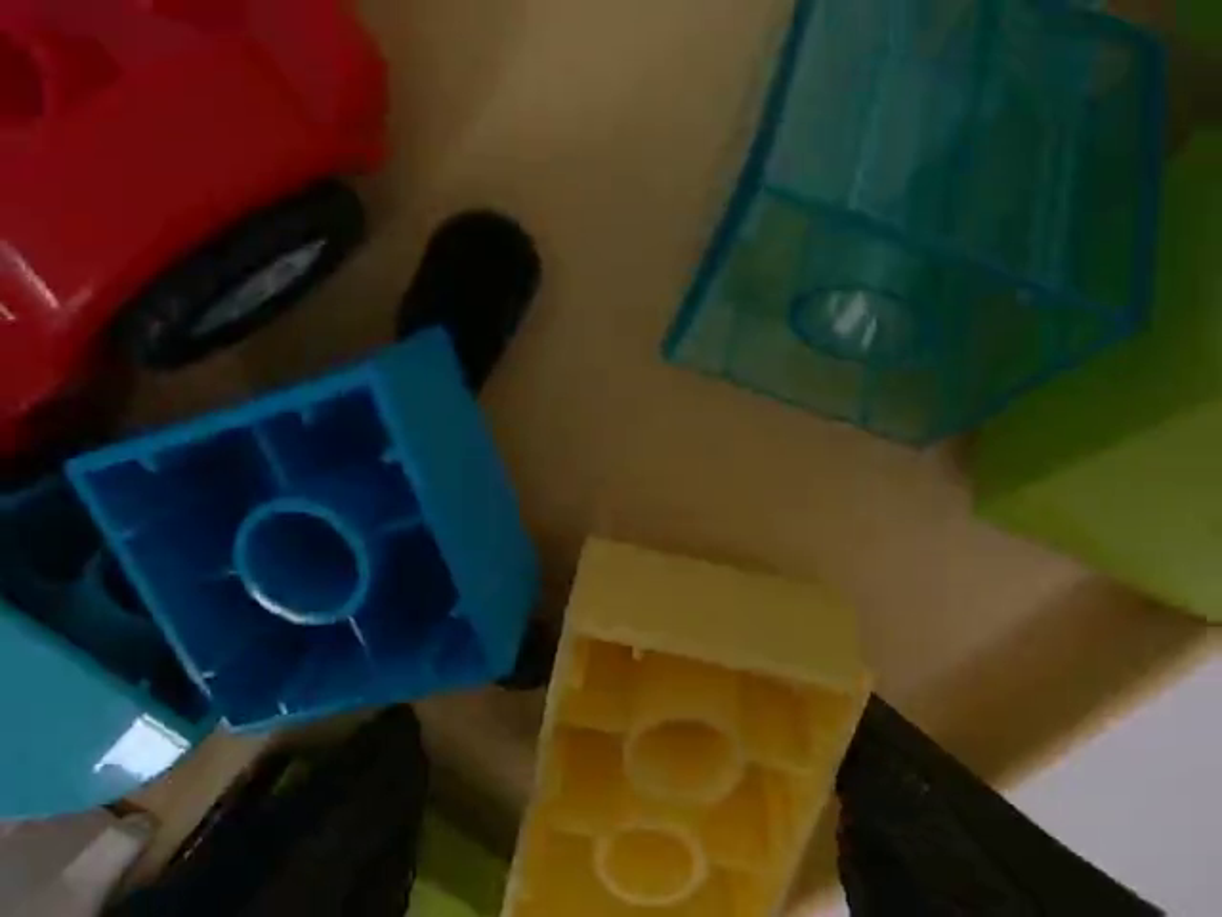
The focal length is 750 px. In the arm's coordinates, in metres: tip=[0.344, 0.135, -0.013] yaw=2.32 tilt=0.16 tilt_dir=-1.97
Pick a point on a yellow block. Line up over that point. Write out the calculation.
Yellow block: pixel (659, 767)
Where the gripper would land: (631, 736)
Error right in the image ≈ 0.004 m
Error up in the image ≈ 0.007 m, ignoring height (the point only appears below the landing spot because of the viewpoint)
Image right, in the arm's axes = (cos(yaw), sin(yaw)) = (cos(2.32), sin(2.32)) = (-0.681, 0.732)
Image up, in the arm's axes = (-sin(yaw), cos(yaw)) = (-0.732, -0.681)
Move = error right · image right + error up · image up = 0.004 · (-0.681, 0.732) + 0.007 · (-0.732, -0.681) = (-0.008, -0.002) m
New position = tip + move = (0.344, 0.135) + (-0.008, -0.002) = (0.336, 0.133) m
Distance to move = √((-0.008)² + (-0.002)²) = 0.008 m
Already lined up (within 0.02 m)? 0.008 < 0.02, so yes
